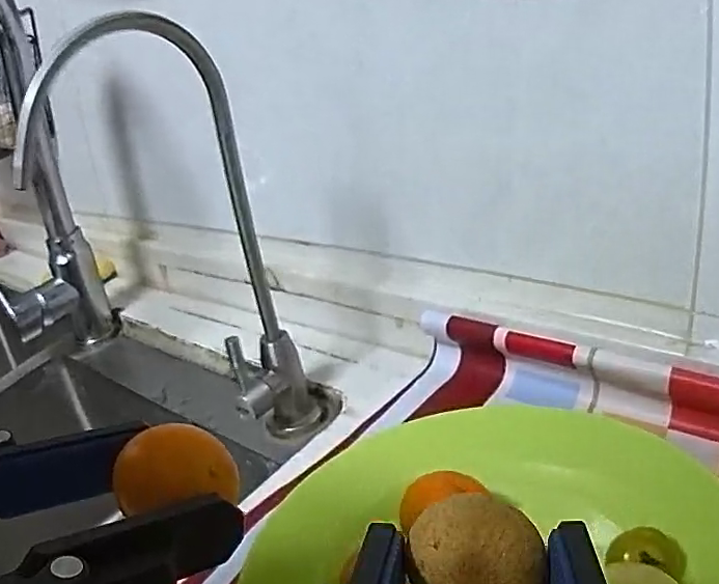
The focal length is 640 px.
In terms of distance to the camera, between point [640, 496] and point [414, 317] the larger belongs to point [414, 317].
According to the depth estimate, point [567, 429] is 30 cm from the camera.
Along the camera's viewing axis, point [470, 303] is 38 cm out.
